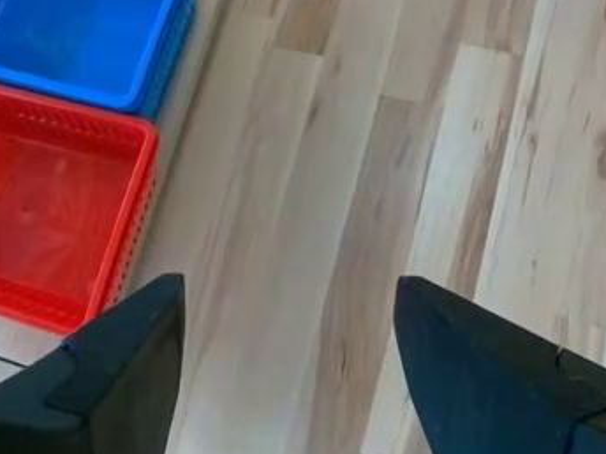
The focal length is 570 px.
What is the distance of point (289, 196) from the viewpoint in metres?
0.39

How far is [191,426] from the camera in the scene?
36.4cm

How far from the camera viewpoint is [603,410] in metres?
0.06

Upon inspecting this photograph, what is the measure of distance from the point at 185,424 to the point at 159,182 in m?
0.16

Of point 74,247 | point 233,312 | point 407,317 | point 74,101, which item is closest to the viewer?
point 407,317

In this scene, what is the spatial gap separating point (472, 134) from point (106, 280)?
0.845 ft

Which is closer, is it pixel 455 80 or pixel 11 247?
pixel 11 247

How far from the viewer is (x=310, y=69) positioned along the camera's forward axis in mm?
407

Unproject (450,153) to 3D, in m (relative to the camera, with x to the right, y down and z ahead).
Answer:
(0.097, -0.049, 0.392)

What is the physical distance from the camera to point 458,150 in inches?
15.43

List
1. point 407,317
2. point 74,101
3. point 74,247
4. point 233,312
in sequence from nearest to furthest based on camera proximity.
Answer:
point 407,317 < point 74,101 < point 74,247 < point 233,312

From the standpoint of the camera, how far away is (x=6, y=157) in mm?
351

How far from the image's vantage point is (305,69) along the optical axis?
1.336 feet

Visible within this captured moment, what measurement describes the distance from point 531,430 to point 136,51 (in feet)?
1.17

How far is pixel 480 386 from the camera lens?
0.259 feet

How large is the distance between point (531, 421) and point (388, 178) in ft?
1.07

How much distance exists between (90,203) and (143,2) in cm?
14.1

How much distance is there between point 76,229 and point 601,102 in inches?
13.90

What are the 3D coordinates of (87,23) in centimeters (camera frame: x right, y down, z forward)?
(-14.5, -13.6, 36.4)

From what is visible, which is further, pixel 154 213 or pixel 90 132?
pixel 154 213

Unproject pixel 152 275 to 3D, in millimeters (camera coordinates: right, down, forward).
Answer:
(-103, 33, 383)

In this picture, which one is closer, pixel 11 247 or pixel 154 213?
pixel 11 247

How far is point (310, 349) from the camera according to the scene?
370 millimetres
